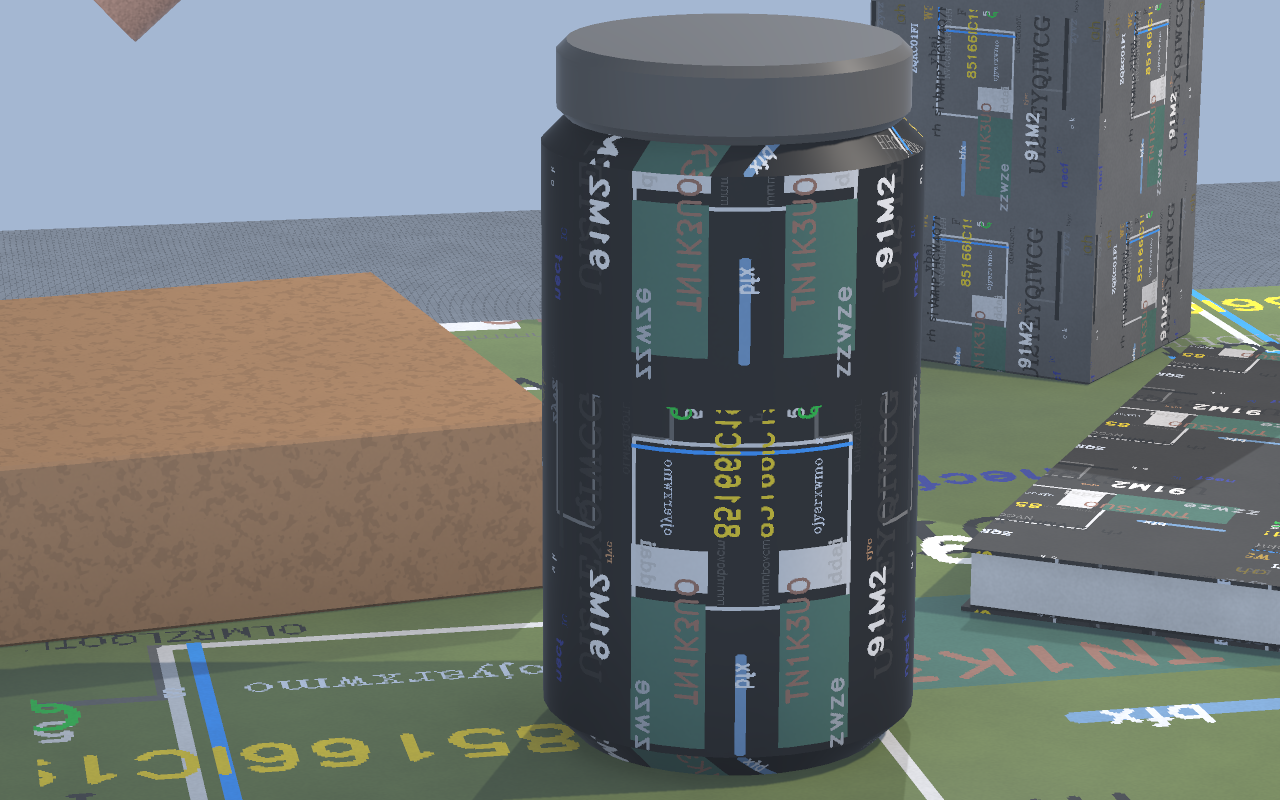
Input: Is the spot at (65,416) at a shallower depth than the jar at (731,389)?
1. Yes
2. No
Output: 2. No
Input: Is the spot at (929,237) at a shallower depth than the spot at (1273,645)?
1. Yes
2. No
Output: 2. No
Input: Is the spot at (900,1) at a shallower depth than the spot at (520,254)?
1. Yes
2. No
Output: 1. Yes
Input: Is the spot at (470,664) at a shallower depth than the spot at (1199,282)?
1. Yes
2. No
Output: 1. Yes
